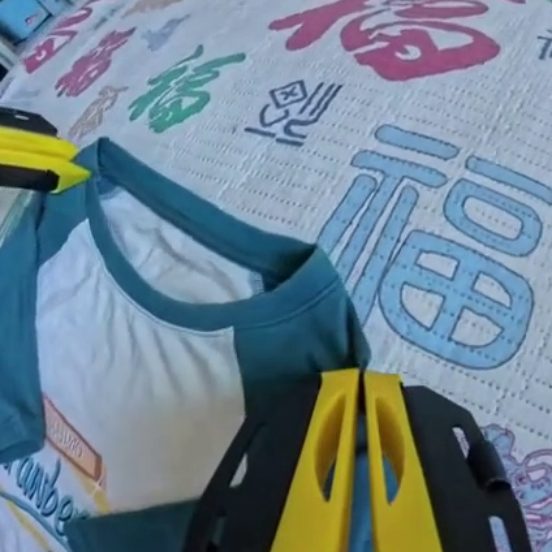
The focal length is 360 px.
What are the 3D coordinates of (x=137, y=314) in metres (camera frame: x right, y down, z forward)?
(-0.087, 0.020, 0.225)

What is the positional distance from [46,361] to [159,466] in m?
0.129

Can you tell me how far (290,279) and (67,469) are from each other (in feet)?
0.648

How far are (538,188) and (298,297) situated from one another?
0.154 meters

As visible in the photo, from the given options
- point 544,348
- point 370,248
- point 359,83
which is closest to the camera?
point 544,348

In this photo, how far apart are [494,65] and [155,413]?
1.075 ft

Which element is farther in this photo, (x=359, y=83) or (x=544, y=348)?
(x=359, y=83)

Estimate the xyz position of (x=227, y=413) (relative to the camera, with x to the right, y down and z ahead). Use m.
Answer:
(-0.028, 0.070, 0.183)

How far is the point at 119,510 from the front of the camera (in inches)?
7.34

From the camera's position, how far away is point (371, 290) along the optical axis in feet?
0.608

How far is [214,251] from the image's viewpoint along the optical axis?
22.0 centimetres

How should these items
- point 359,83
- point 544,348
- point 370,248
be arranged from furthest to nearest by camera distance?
point 359,83
point 370,248
point 544,348

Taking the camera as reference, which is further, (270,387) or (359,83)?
(359,83)

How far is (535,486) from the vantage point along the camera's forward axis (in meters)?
0.122

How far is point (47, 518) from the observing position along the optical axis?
0.205 meters

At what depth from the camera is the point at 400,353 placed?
168 millimetres

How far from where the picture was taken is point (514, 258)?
16.9 cm

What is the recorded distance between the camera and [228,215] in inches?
8.99

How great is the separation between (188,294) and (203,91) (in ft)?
0.594

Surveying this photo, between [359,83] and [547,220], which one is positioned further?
[359,83]

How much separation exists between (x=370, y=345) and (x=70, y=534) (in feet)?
0.780

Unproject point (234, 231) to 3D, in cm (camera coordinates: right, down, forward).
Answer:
(-2.4, -2.7, 22.1)

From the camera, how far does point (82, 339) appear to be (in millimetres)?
237
